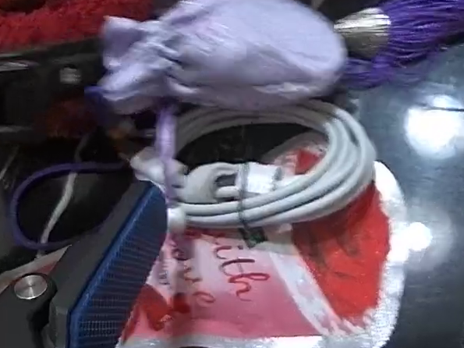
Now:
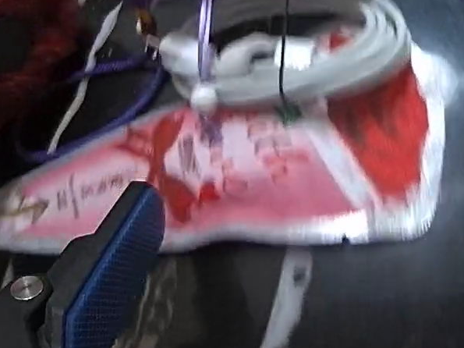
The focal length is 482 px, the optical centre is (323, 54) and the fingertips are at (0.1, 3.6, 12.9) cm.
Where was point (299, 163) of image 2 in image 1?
[262, 283]
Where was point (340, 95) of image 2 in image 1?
[302, 219]
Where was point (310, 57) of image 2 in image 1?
[273, 181]
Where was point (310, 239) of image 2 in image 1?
out of view
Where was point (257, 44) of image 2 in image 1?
[221, 168]
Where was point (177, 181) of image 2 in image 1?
[152, 289]
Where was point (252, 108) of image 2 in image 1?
[218, 228]
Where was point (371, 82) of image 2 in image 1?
[333, 205]
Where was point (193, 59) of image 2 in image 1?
[161, 180]
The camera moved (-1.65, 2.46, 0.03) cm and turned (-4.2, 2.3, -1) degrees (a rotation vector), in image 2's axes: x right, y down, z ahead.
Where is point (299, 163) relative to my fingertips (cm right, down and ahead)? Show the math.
Same point in image 1: (262, 283)
Lens distortion: too large to triangulate
Depth ≈ 12.4 cm
Right of the camera = (x - centre x) × depth / focal length = (299 - 323) × 12.4 / 482 = -0.6 cm
Down from the camera = (y - centre y) × depth / focal length = (163 - 54) × 12.4 / 482 = 2.8 cm
From the fingertips = (right, down, depth) - fingertips = (-0.6, 2.8, 12.4) - (0.1, 3.6, 12.9) = (-0.7, -0.8, -0.5) cm
Would closing now pinch that exact spot? yes
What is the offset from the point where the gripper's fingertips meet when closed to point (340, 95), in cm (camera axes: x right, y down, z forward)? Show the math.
Same point in image 1: (302, 219)
Lens distortion: too large to triangulate
Depth ≈ 13.7 cm
Right of the camera = (x - centre x) × depth / focal length = (340 - 323) × 13.7 / 482 = 0.5 cm
Down from the camera = (y - centre y) × depth / focal length = (95 - 54) × 13.7 / 482 = 1.2 cm
From the fingertips = (right, down, depth) - fingertips = (0.5, 1.2, 13.7) - (0.1, 3.6, 12.9) = (0.4, -2.4, 0.8) cm
Would closing now pinch that exact spot? no
